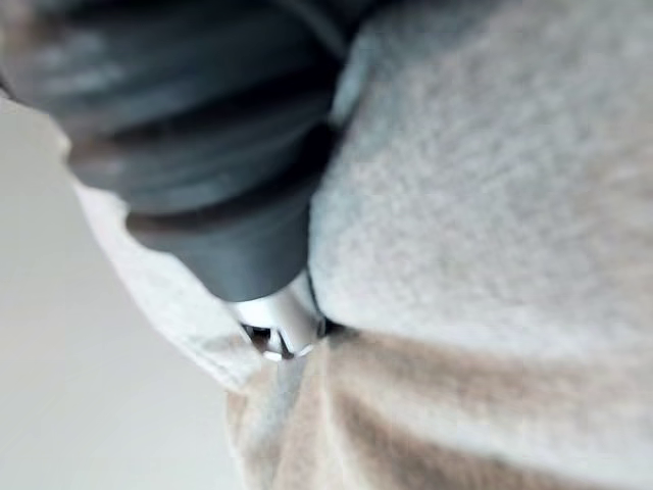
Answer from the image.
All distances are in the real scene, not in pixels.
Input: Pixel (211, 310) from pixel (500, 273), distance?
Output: 8.1 centimeters.
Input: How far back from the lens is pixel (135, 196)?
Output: 5.7 centimeters.
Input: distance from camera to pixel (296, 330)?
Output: 8.6 centimeters.
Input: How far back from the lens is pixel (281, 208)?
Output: 6.2 centimeters.
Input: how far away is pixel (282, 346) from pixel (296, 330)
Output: 0.8 centimeters.
